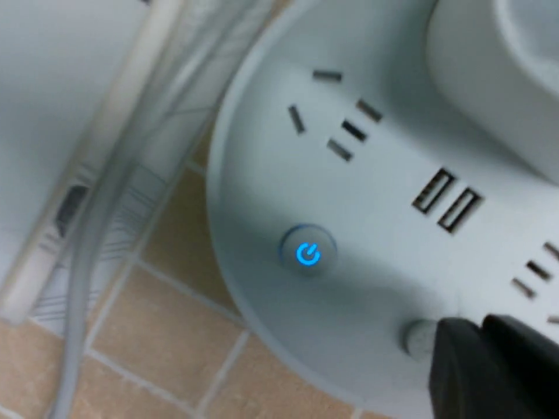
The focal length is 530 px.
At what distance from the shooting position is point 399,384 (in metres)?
0.160

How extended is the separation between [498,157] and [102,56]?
11.1 cm

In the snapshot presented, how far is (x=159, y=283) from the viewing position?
0.609 feet

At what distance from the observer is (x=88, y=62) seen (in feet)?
0.474

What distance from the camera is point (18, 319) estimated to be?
16.6cm

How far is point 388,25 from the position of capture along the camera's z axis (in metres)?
0.141

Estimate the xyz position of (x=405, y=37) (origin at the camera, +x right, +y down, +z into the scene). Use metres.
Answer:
(0.033, -0.046, 0.141)

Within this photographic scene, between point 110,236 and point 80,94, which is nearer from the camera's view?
point 80,94

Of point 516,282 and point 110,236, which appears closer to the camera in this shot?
point 516,282

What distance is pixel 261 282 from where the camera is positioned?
6.13 inches

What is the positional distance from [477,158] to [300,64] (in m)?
0.055

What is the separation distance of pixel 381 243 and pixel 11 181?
106mm

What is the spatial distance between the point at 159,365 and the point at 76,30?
0.117m

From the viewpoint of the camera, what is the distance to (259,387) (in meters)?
0.192

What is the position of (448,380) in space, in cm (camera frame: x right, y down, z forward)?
(3.5, 3.5, 10.8)

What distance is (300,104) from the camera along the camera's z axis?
147 millimetres

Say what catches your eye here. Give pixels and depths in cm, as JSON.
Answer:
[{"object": "grey button", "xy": [416, 337], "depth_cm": 15.5}, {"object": "blue button", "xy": [307, 254], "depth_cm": 15.3}]

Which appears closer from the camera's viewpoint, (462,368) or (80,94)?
(462,368)
